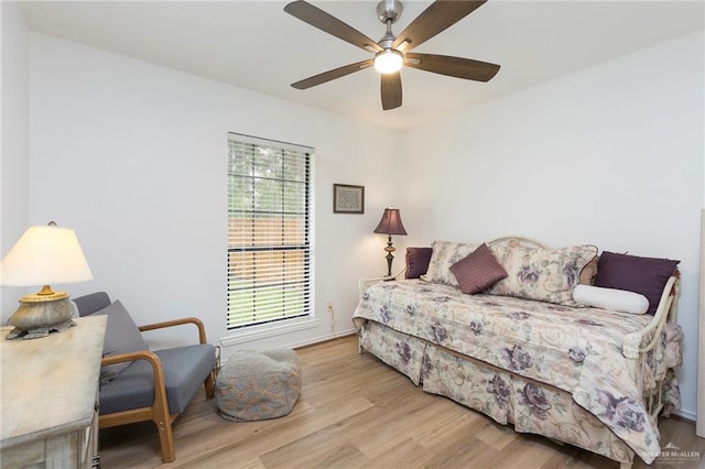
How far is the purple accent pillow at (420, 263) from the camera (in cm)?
352.0
